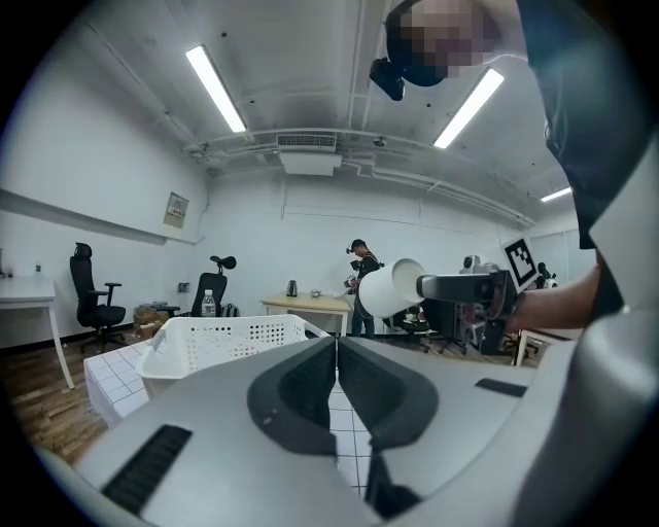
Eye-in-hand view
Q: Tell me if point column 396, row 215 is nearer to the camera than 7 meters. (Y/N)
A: Y
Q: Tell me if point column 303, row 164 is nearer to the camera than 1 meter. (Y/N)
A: N
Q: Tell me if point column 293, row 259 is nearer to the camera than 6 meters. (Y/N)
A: Y
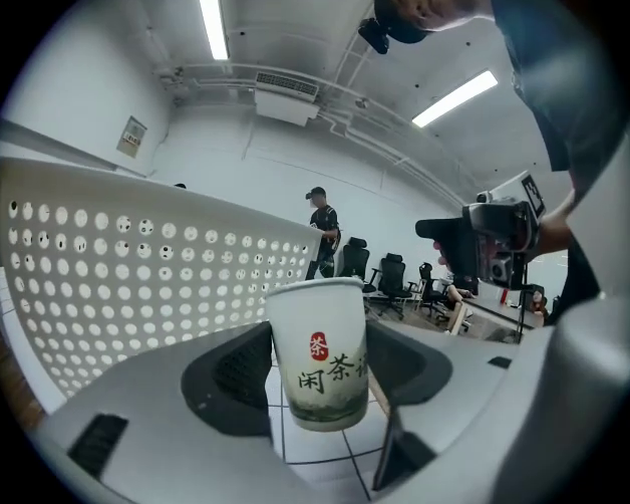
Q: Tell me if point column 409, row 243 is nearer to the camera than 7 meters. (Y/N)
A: Y
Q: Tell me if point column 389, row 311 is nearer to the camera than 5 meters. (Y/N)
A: Y
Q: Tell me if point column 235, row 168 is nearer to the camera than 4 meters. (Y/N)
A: Y
